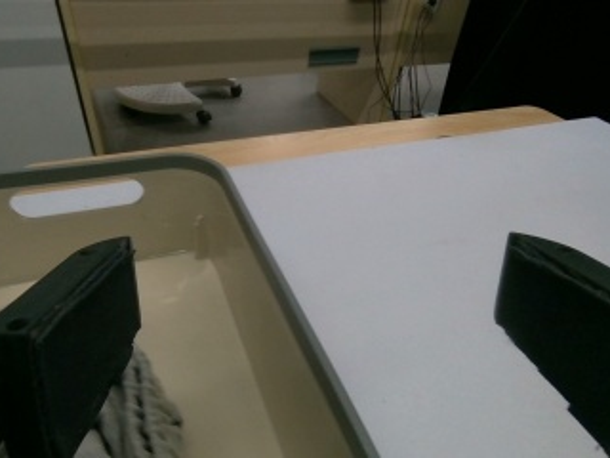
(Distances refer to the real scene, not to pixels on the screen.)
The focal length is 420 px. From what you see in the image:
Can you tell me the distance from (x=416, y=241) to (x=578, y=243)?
16.0 centimetres

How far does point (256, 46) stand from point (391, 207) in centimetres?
121.4

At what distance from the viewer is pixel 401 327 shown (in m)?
0.30

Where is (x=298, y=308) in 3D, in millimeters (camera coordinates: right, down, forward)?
(-3, 36, 191)

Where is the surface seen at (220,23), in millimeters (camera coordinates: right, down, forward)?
(-280, -673, 1337)

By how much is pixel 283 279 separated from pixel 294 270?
13.2cm

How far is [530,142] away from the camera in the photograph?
0.57 meters

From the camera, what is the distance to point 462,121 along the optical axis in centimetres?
65.5

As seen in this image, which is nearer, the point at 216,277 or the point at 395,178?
the point at 216,277

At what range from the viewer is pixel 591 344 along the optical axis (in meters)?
0.07

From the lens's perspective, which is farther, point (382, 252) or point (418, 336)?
point (382, 252)

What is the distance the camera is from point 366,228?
38.8 cm

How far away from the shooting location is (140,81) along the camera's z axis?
1.34m

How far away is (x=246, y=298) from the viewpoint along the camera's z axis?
0.25 meters

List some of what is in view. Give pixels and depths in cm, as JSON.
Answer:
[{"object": "cloth", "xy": [140, 409], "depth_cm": 20.4}, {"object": "white table", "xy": [441, 208], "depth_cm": 42.6}]

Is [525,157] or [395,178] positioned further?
[525,157]

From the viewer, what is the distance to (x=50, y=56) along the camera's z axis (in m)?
1.14

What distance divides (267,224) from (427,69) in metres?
1.67
